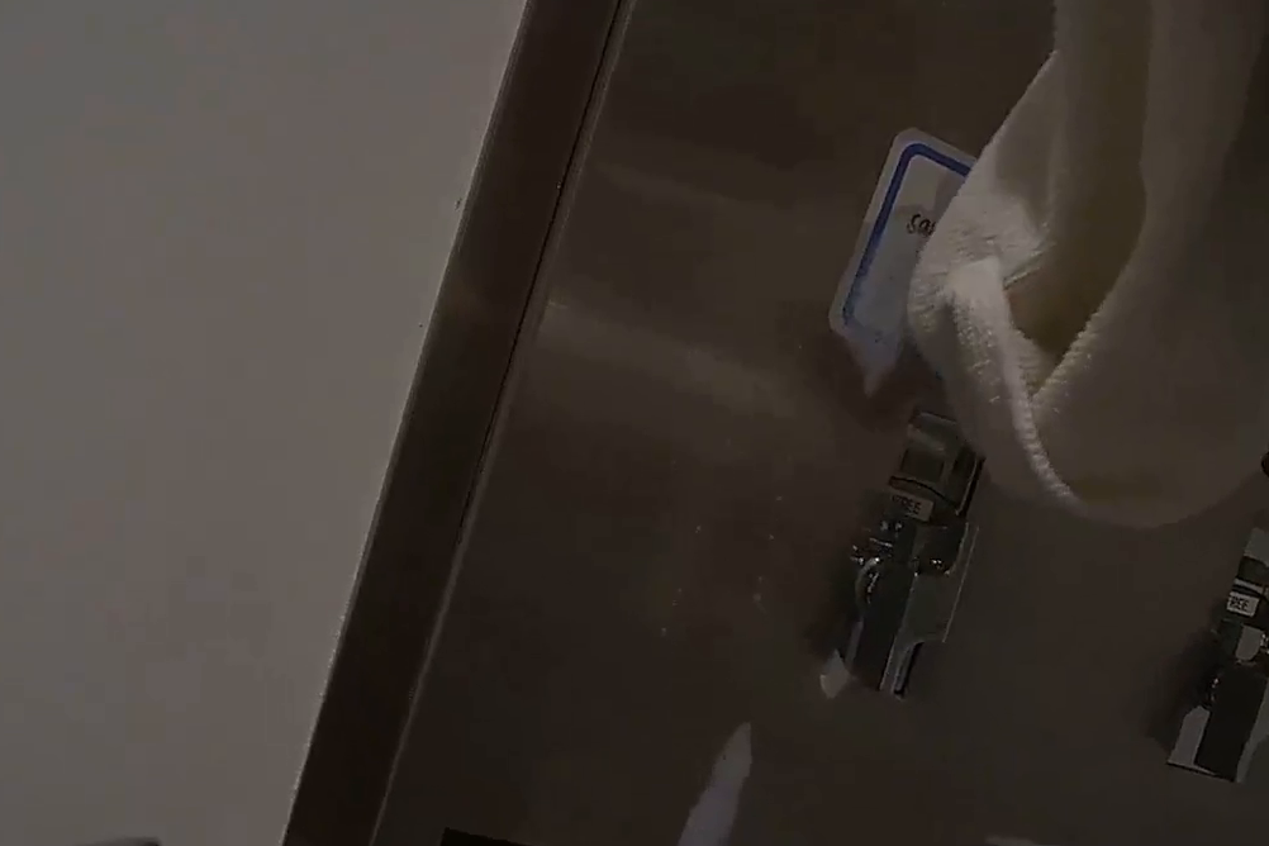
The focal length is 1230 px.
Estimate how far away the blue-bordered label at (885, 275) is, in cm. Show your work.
Physical span: about 6.4 cm
Opposite edges: (854, 360), (938, 139)
Apparent span = sqrt((938 - 854)^2 + (360 - 139)^2) = 236 px
Depth = focal length * physical span / apparent span = 1230 * 6.4 / 236 = 33.4 cm
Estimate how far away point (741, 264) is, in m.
0.320
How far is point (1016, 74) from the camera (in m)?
0.327
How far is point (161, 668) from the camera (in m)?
0.397
